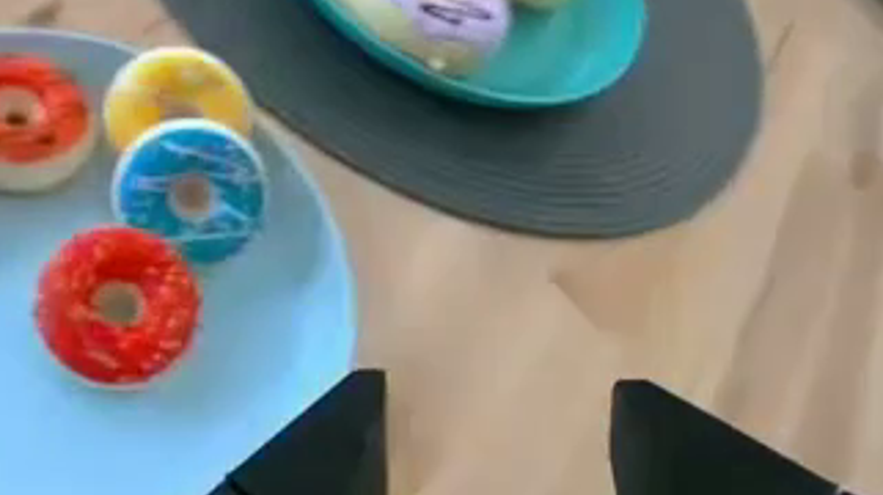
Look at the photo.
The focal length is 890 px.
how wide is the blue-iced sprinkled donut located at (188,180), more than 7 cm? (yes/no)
no
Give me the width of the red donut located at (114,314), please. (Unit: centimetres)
Somewhere near 4.7 cm.
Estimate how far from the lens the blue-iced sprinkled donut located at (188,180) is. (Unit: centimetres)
The depth is 28.6 cm.
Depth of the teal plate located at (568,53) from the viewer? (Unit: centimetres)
43.4 cm.
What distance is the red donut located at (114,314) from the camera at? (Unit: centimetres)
The depth is 26.9 cm.
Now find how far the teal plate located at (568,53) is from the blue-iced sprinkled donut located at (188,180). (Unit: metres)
I get 0.220 m.
